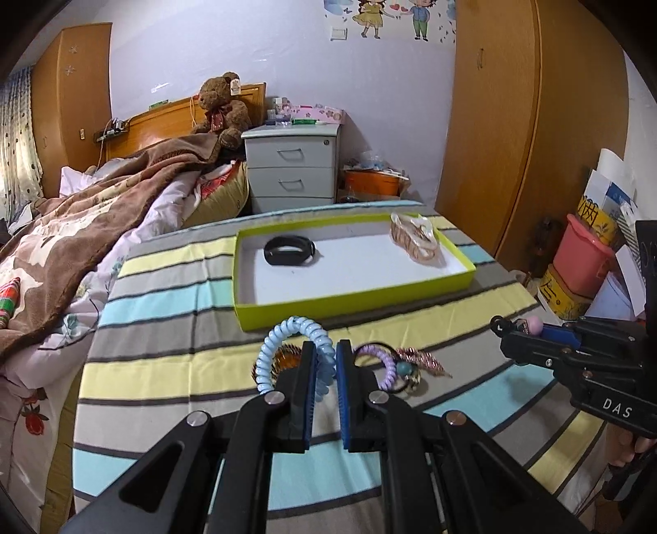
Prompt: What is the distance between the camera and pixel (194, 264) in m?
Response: 0.313

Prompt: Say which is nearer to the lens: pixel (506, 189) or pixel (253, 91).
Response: pixel (506, 189)

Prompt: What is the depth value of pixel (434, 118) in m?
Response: 1.112

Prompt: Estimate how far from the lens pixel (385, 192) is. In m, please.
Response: 1.220

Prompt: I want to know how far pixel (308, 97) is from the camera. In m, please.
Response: 1.135

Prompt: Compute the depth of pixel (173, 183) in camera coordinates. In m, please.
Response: 0.681

